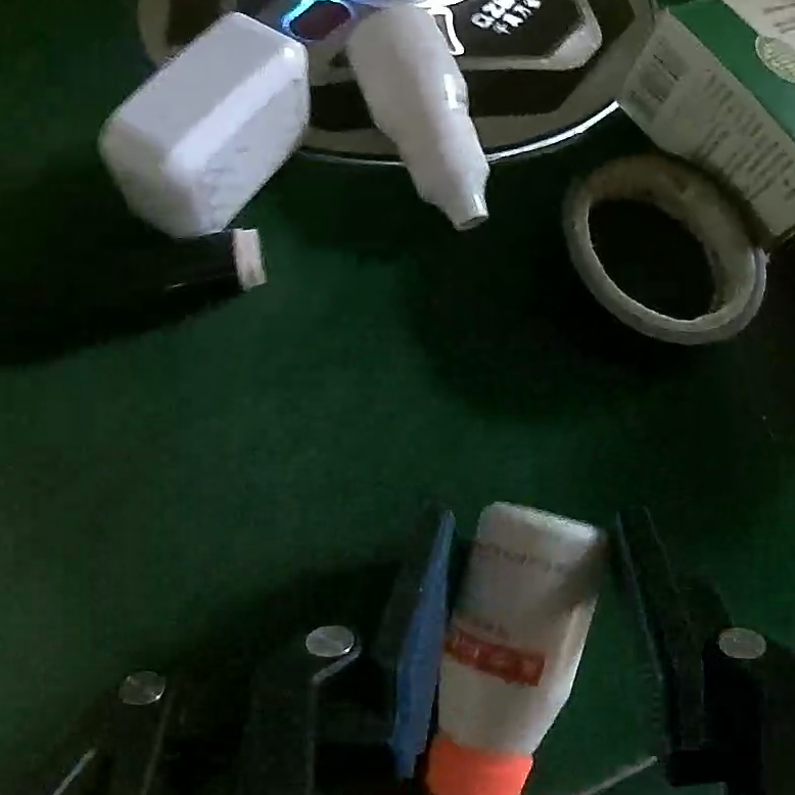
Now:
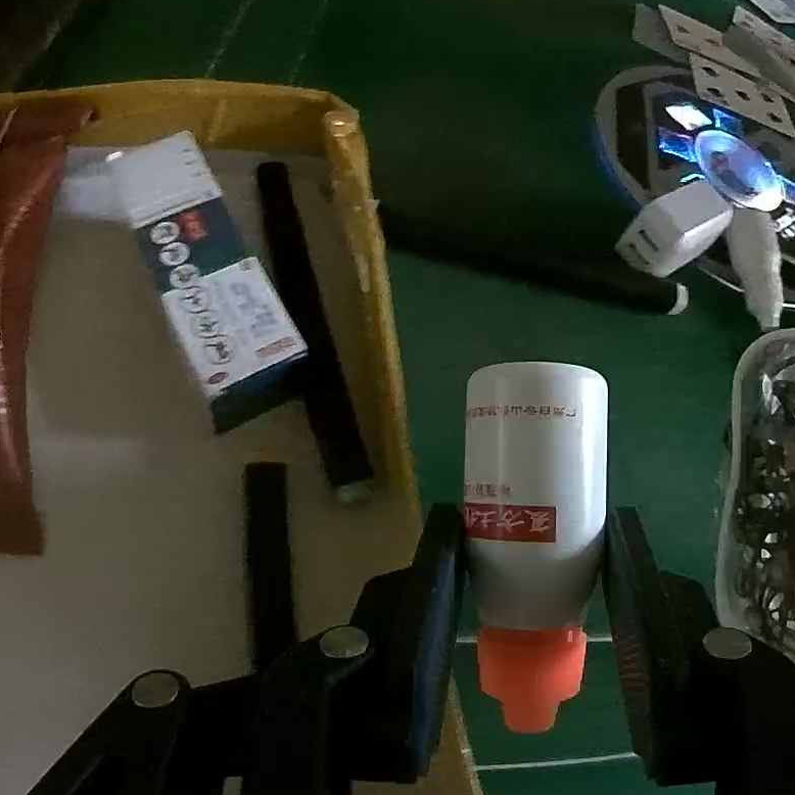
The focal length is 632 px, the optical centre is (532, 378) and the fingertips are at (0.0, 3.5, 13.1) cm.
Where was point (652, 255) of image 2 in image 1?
[155, 208]
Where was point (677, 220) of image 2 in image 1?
[148, 130]
